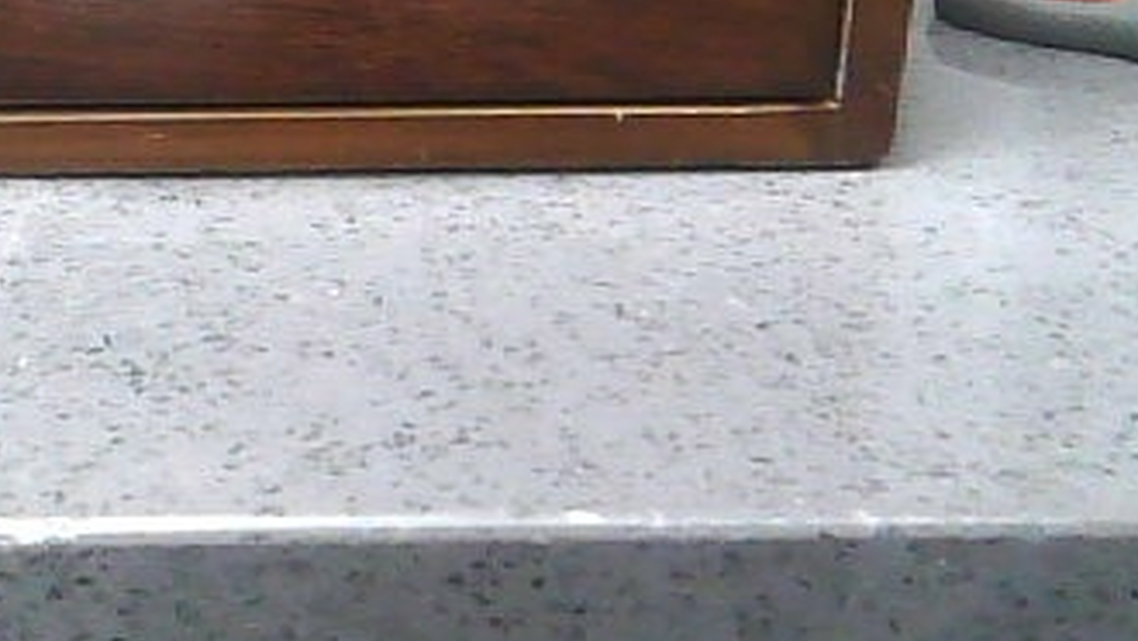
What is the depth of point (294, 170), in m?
0.347
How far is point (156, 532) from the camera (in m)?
0.239
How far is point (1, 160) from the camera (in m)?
0.345
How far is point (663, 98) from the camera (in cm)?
34.2
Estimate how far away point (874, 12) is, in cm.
33.3
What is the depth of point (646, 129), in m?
0.342
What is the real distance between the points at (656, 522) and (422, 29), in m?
0.130
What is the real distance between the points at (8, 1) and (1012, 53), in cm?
24.3
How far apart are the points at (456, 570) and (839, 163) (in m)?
0.147
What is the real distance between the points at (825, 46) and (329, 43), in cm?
9.9
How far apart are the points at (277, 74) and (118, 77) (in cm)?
3.2
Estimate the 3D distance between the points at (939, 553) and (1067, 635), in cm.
2.4
